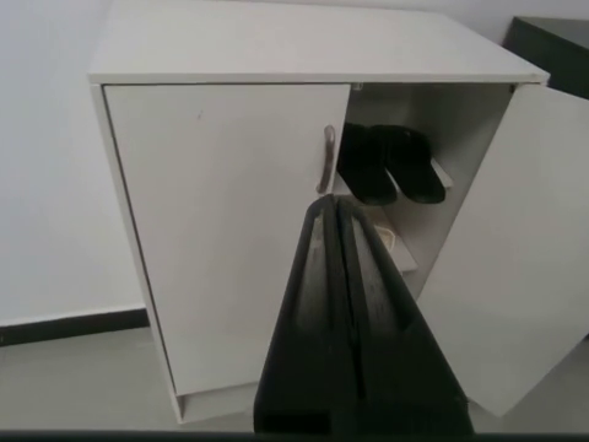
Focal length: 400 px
Point x=104, y=57 is less than 0.5 m from camera, true? Answer in JSON. Answer: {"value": true}
Identify whichever of point x=565, y=323 and point x=26, y=258 lies farther from the camera. Answer in JSON. Answer: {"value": "point x=26, y=258"}
Measure how far point x=26, y=258 and point x=96, y=127 are from each other. Give it in m. Answer in JSON. Answer: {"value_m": 0.320}
How far into the scene is point x=81, y=66, counting from the camera? Give it in m. Answer in JSON. Answer: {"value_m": 0.569}
